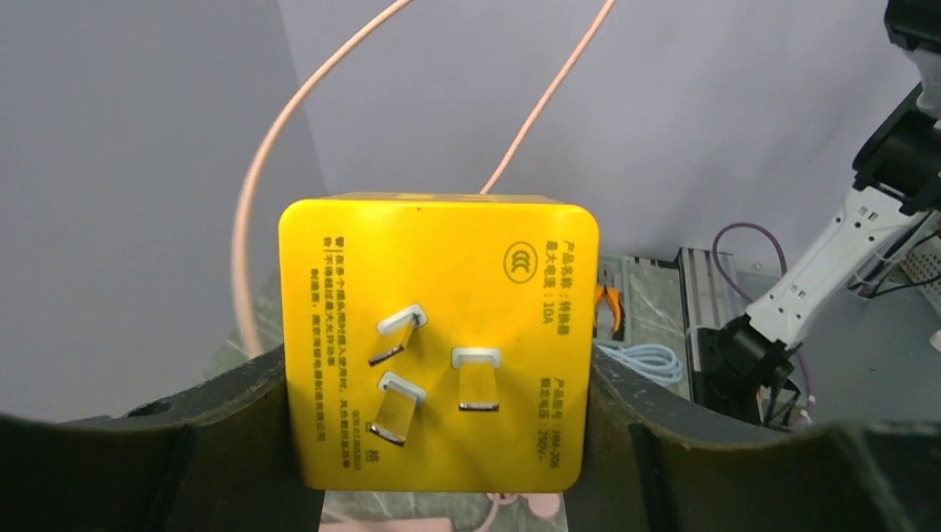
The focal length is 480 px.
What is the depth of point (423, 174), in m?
0.909
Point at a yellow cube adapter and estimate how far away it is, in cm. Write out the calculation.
Position in the image: (439, 282)
Endpoints: (285, 340), (590, 344)
Apparent size = √((590 − 285)² + (344 − 340)²) = 305 px
Actual size ≈ 6.0 cm
Depth = focal length × actual size / apparent size = 480 × 6.0 / 305 = 9.4 cm
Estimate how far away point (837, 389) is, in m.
0.688
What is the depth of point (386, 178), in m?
0.939
